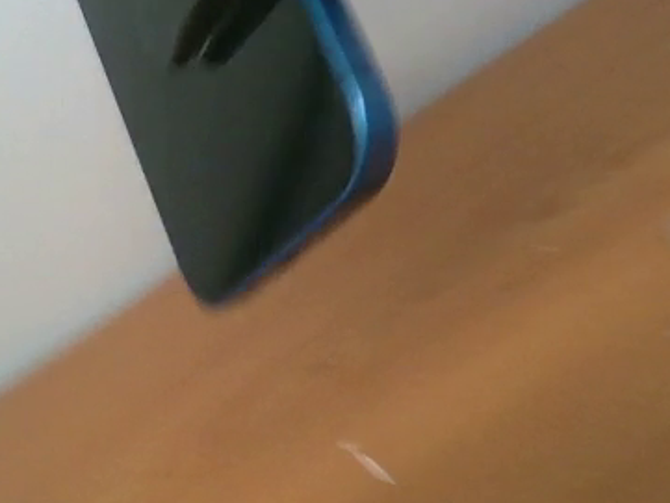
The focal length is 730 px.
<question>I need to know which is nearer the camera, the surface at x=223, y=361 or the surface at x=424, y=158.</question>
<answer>That would be the surface at x=223, y=361.</answer>
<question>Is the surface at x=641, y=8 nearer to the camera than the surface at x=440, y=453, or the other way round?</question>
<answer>The surface at x=440, y=453 is the nearer one.</answer>
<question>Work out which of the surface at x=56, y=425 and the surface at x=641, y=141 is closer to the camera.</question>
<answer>the surface at x=641, y=141</answer>
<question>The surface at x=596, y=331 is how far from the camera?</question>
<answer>About 0.303 m.</answer>
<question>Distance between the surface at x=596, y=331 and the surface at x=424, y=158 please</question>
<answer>I'd say 0.204 m.</answer>
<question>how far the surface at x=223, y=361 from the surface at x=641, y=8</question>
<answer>Straight line: 0.348 m.</answer>
